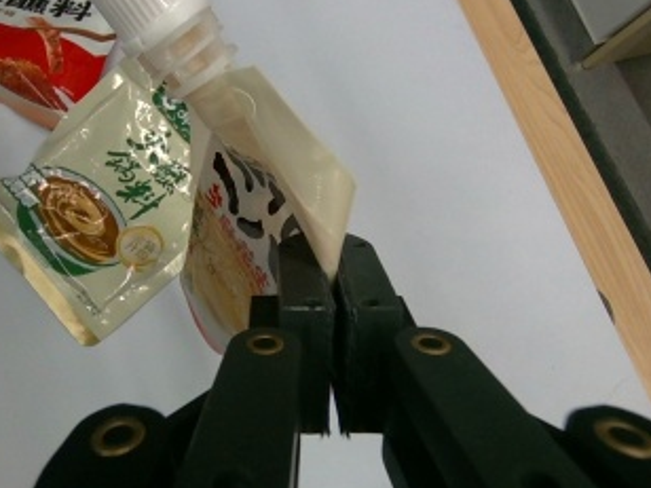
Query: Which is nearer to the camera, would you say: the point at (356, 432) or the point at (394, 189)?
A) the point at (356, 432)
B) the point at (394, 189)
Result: A)
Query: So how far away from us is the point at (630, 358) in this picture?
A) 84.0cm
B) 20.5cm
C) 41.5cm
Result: C)
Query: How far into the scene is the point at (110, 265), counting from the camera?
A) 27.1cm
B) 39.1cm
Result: A)
